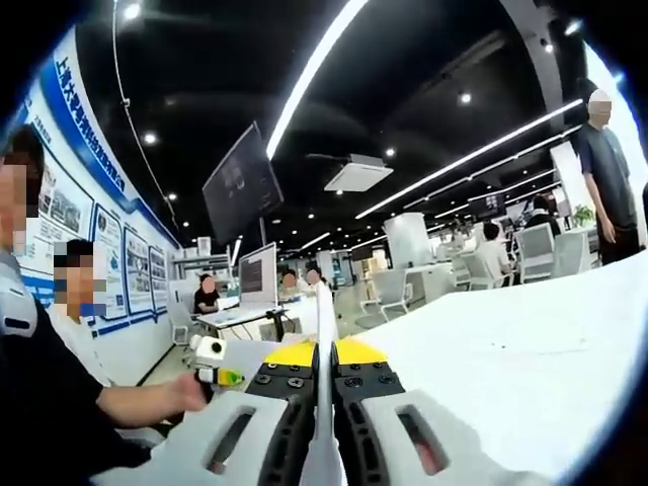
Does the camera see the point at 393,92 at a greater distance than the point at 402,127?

Nope.

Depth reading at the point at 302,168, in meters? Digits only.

3.40

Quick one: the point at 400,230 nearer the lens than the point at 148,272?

Nope.

